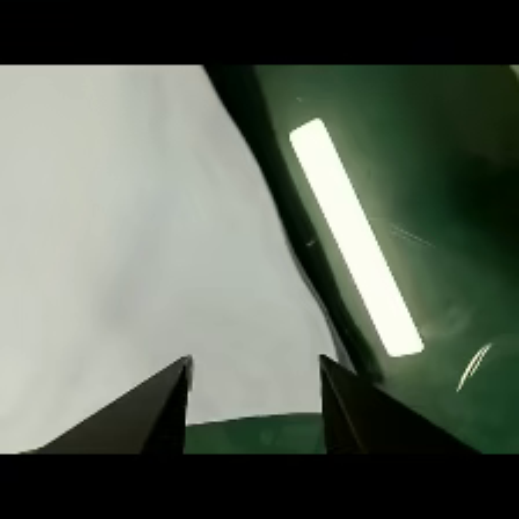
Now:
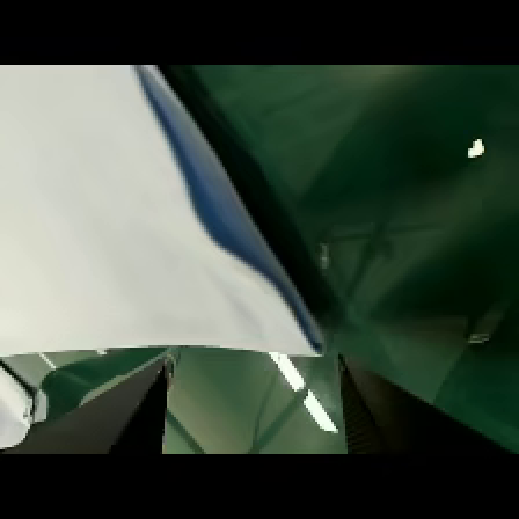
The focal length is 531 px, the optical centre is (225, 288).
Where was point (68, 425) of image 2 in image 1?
on the gripper
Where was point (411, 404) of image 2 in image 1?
on the gripper
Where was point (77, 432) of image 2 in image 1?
on the gripper
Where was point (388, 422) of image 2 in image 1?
on the gripper
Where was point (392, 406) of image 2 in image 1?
on the gripper
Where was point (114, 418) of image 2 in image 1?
on the gripper
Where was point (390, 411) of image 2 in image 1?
on the gripper
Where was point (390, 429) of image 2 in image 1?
on the gripper
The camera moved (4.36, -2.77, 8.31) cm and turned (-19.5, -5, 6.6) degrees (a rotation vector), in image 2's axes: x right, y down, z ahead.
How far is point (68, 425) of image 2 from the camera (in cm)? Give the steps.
In image 1: it moves with the camera, so can't triangulate
Depth by eye ≈ 11.4 cm
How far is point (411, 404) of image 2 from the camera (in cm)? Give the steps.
In image 1: it moves with the camera, so can't triangulate
Depth by eye ≈ 13.4 cm
